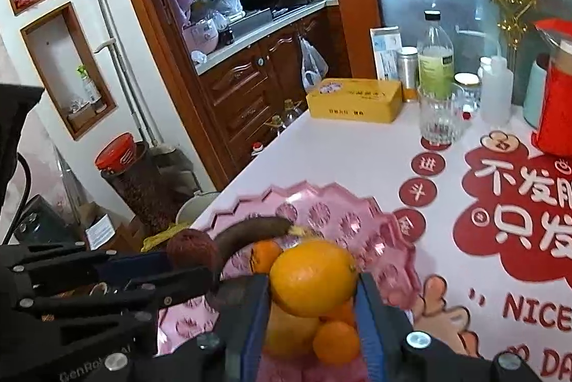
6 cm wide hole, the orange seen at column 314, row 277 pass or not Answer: yes
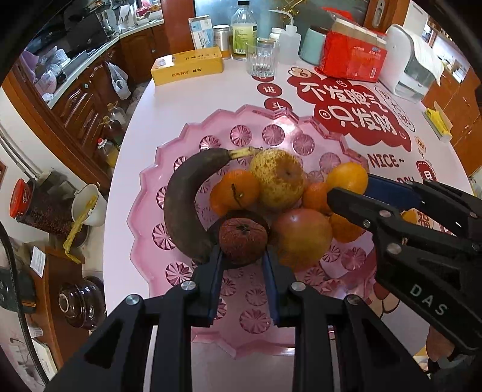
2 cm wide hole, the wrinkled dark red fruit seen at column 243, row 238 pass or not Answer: no
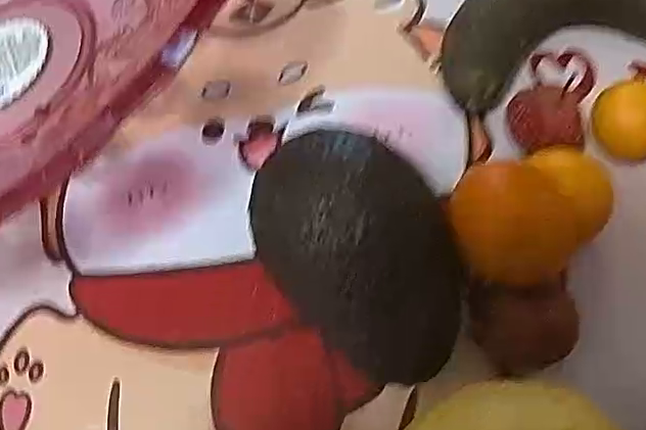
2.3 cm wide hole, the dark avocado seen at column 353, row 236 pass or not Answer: no
